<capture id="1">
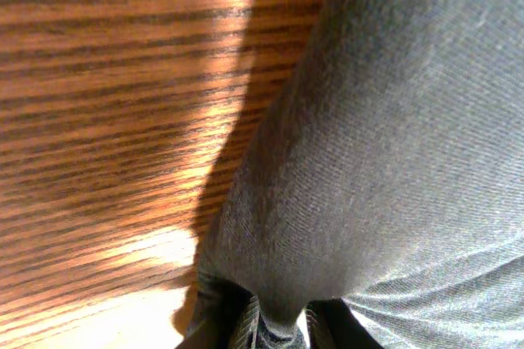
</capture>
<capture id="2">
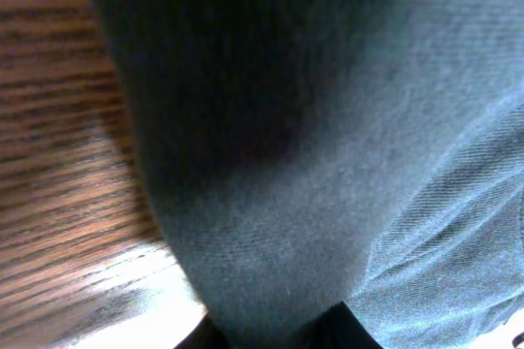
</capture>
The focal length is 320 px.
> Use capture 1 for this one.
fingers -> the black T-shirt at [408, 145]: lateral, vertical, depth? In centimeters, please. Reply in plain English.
It needs 3.1 cm to the right, 4.5 cm up and 0.1 cm forward.
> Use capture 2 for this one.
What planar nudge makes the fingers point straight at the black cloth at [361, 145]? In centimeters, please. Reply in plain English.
1.7 cm to the right and 4.9 cm up.
